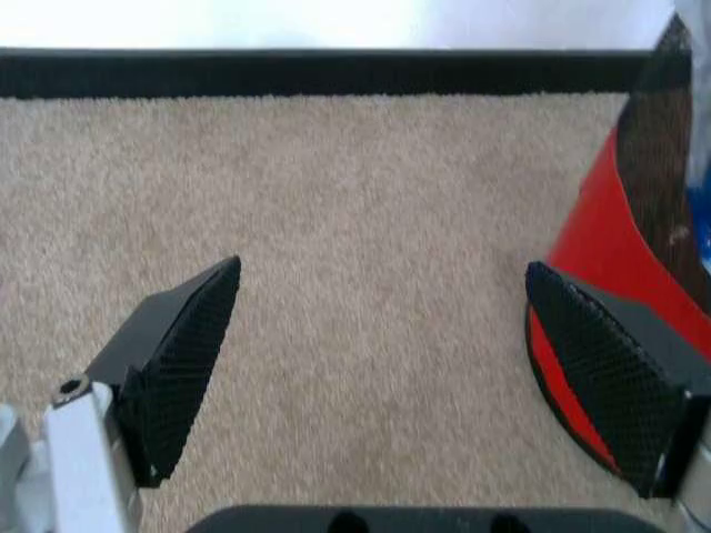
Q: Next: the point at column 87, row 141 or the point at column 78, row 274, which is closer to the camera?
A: The point at column 78, row 274
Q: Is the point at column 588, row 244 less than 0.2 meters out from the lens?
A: No
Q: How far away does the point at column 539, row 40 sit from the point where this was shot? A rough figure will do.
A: 0.47 meters
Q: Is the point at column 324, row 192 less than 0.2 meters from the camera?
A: No
